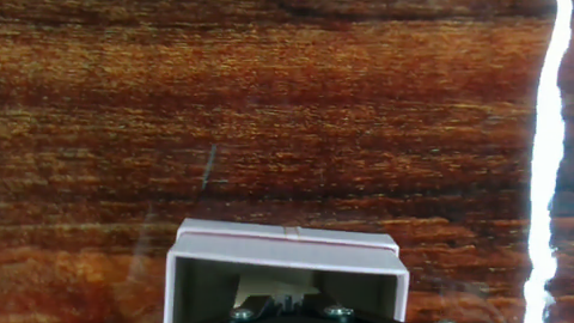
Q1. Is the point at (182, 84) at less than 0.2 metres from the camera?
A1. no

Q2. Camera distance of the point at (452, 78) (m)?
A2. The distance between the lens and the point at (452, 78) is 0.39 metres.

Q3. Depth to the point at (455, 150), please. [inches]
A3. Along the camera's viewing axis, the point at (455, 150) is 16 inches out.

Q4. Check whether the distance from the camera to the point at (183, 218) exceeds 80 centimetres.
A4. no

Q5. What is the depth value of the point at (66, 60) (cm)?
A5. The z-distance from the camera to the point at (66, 60) is 38 centimetres.

